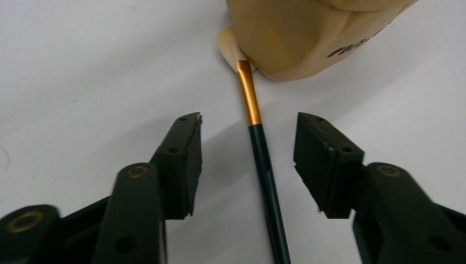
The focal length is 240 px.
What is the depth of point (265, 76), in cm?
13.2
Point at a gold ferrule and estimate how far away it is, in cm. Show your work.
Pixel: (245, 73)
Edges: (242, 61), (254, 125)
Apparent size = sqrt((254 - 242)^2 + (125 - 61)^2) = 65 px
Actual size: about 3.4 cm
Depth = focal length * actual size / apparent size = 240 * 3.4 / 65 = 12.6 cm
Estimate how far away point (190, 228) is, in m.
0.119
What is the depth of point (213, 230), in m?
0.120
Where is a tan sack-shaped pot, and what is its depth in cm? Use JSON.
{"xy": [297, 35], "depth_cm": 9.2}
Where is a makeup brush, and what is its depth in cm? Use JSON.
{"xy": [233, 55], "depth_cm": 12.6}
